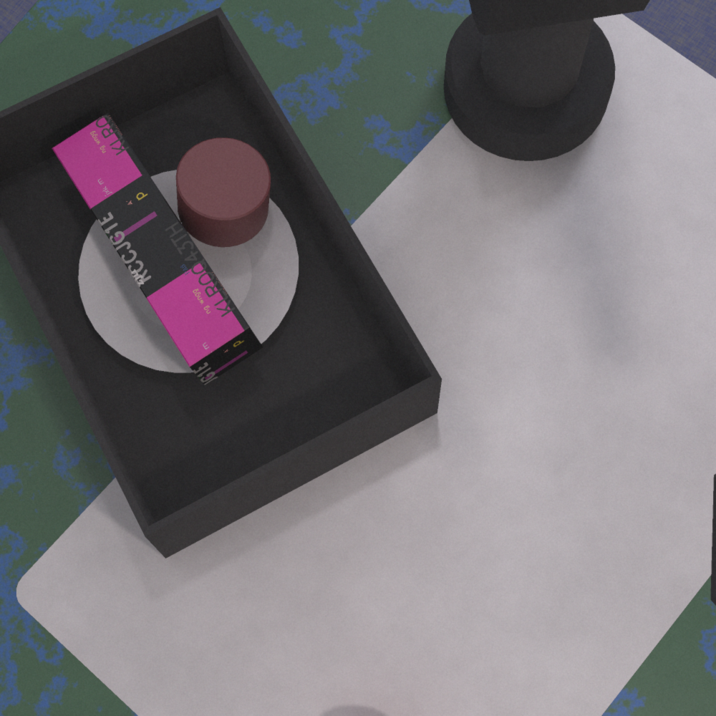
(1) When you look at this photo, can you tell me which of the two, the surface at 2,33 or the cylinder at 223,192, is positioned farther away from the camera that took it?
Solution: The surface at 2,33 is further away.
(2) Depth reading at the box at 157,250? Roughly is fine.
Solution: I'd say 0.83 metres.
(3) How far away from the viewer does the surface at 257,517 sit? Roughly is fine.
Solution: Maybe 0.84 metres.
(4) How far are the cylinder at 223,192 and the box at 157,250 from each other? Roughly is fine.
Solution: approx 0.06 metres
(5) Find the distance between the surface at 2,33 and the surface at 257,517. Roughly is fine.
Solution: 1.26 metres
